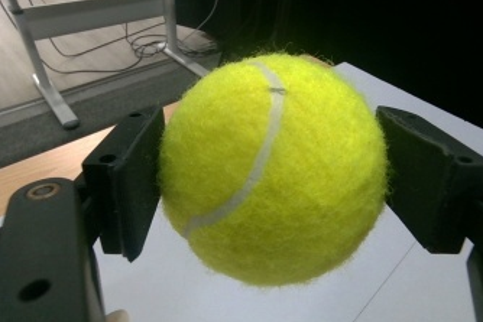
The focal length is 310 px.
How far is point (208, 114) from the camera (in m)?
0.084
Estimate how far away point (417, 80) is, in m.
1.179
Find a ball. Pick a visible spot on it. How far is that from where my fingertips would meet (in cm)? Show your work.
Where the fingertips would meet: at (262, 140), depth ~ 10.8 cm
Ball: at (272, 158), depth ~ 7.7 cm
Ahead = object depth - fingertip depth = 7.7 - 10.8 = -3.1 cm
Right of the fingertips ~ 0.1 cm
Down from the fingertips ~ 0.6 cm
Distance = sqrt(ahead**2 + right**2 + down**2) = sqrt((-3.1)**2 + 0.1**2 + 0.6**2) = 3.2 cm
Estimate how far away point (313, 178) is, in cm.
7.7
